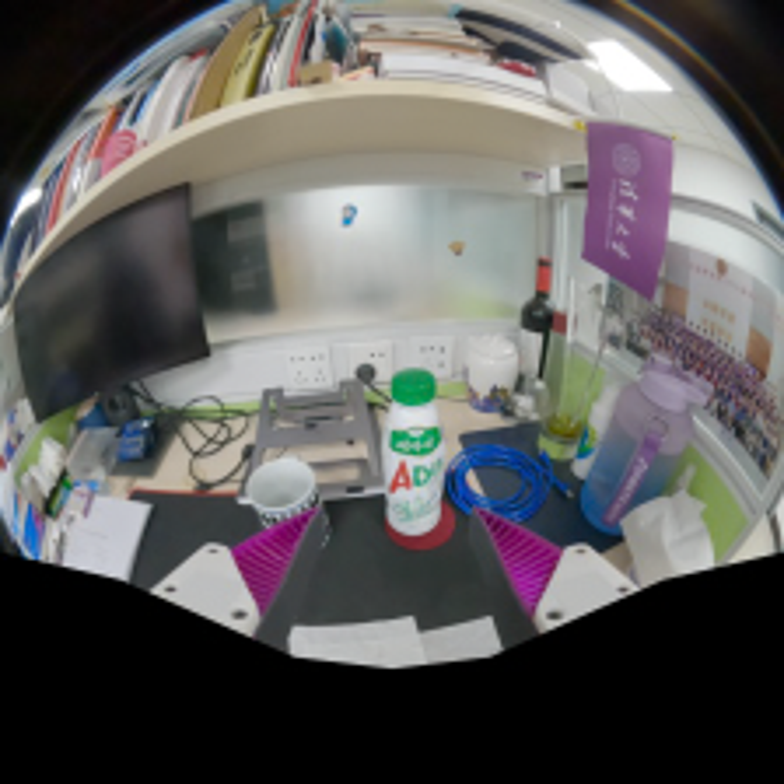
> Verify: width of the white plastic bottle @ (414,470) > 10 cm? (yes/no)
No.
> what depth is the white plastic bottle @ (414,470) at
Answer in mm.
About 274 mm from the camera.
